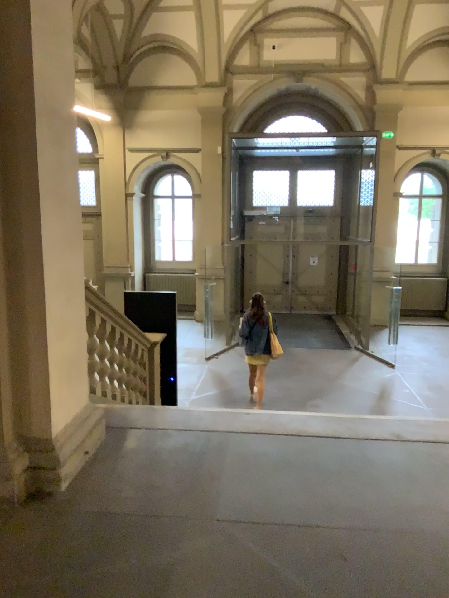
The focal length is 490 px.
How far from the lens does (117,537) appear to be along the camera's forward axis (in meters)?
2.29

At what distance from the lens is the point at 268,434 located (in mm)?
3395

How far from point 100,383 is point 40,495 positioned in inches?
80.3

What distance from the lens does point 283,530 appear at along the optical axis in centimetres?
236

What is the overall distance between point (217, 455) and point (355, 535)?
1.02m

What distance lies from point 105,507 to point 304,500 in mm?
1040

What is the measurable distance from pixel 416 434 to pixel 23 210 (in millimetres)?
2850

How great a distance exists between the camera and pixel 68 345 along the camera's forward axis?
2.90m

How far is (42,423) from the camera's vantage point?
267cm

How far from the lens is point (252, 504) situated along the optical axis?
101 inches

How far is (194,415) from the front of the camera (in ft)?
12.1

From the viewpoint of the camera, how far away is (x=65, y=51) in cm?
256

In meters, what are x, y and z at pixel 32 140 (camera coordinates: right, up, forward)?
(-0.99, 0.81, 2.54)

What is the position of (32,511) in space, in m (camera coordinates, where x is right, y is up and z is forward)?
(-0.98, -1.09, 2.50)

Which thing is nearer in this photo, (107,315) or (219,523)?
(219,523)

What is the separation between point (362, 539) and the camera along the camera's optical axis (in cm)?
230

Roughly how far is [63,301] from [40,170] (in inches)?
28.8

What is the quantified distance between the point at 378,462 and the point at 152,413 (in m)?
1.67

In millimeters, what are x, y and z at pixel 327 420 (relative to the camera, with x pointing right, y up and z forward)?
(744, -900, 3586)
